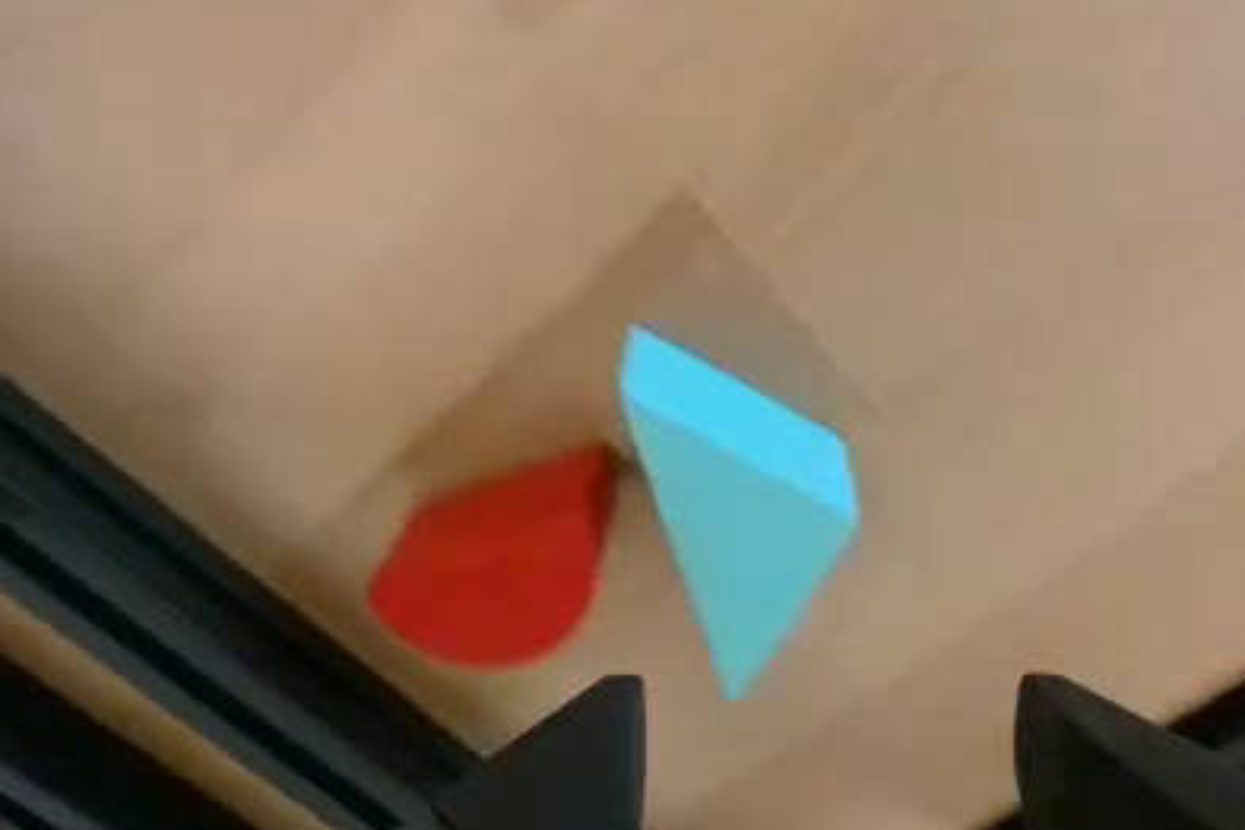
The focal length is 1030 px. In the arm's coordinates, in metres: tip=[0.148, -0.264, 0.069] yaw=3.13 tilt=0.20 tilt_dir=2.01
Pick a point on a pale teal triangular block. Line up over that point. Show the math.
Pale teal triangular block: pixel (736, 536)
Where the gripper would land: (755, 492)
Error right in the image ~ -0.003 m
Error up in the image ~ -0.008 m
Image right, in the arm's axes = (cos(yaw), sin(yaw)) = (cos(3.13), sin(3.13)) = (-1.000, 0.012)
Image up, in the arm's axes = (-sin(yaw), cos(yaw)) = (-0.012, -1.000)
Move = error right * image right + error up * image up = -0.003 * (-1.000, 0.012) + (-0.008) * (-0.012, -1.000) = (0.003, 0.008) m
Goal = tip + move = (0.148, -0.264) + (0.003, 0.008) = (0.151, -0.256) m
Distance to move = sqrt(0.003**2 + 0.008**2) = 0.009 m
Already lined up (within 0.02 m)? 0.009 < 0.02, so yes
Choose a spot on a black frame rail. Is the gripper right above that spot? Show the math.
Black frame rail: pixel (74, 568)
Where the gripper would land: (755, 492)
Error right in the image ~ -0.114 m
Error up in the image ~ -0.016 m
Image right, in the arm's axes = (cos(yaw), sin(yaw)) = (cos(3.13), sin(3.13)) = (-1.000, 0.012)
Image up, in the arm's axes = (-sin(yaw), cos(yaw)) = (-0.012, -1.000)
Move = error right * image right + error up * image up = -0.114 * (-1.000, 0.012) + (-0.016) * (-0.012, -1.000) = (0.114, 0.015) m
Goal = tip + move = (0.148, -0.264) + (0.114, 0.015) = (0.262, -0.249) m
Distance to move = sqrt(0.114**2 + 0.015**2) = 0.115 m
Lined up (within 0.02 m)? 0.115 >= 0.02, so no
